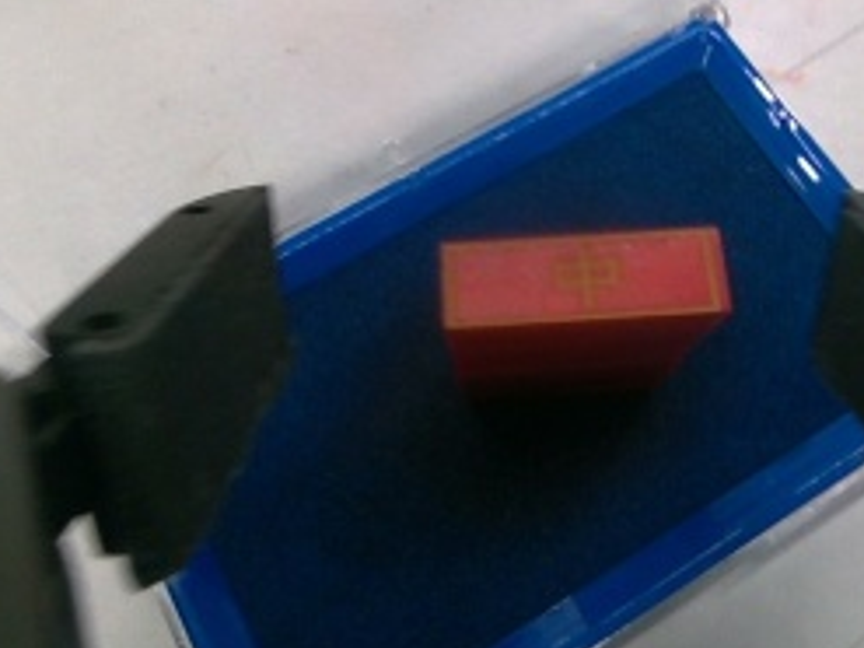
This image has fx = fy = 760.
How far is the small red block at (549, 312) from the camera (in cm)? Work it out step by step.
Actual span ≈ 3.4 cm
Endpoints: (442, 319), (728, 302)
Span in pixels = √((728 - 442)² + (319 - 302)²) = 287 px
Depth = focal length × actual span / span in pixels = 760 × 3.4 / 287 = 9.0 cm
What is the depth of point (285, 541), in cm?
11.9
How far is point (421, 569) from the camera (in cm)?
11.8
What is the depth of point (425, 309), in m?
0.131
